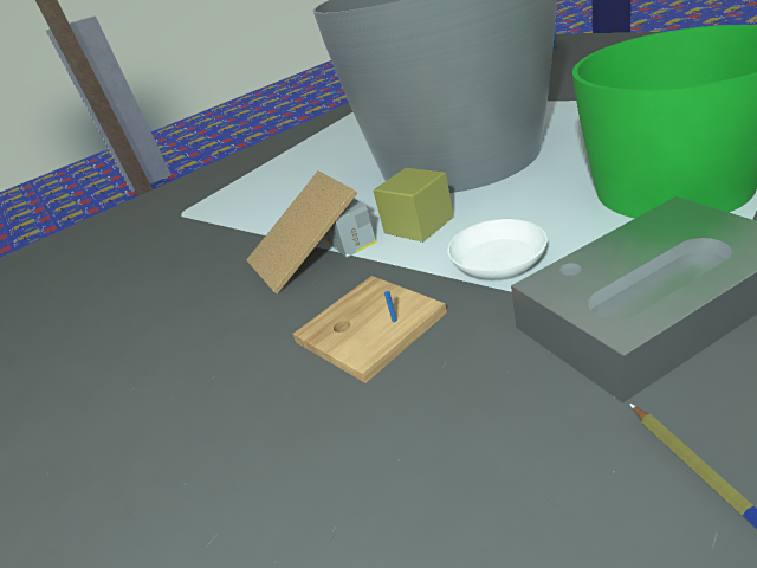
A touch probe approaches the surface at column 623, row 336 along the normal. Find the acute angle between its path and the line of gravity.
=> 0°
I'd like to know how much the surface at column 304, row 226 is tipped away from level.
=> 29°
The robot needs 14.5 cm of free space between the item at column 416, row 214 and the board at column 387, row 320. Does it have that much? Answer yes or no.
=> No
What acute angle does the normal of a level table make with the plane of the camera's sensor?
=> 33°
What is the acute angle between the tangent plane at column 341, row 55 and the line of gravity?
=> 8°
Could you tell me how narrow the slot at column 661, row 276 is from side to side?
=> 2.9 cm
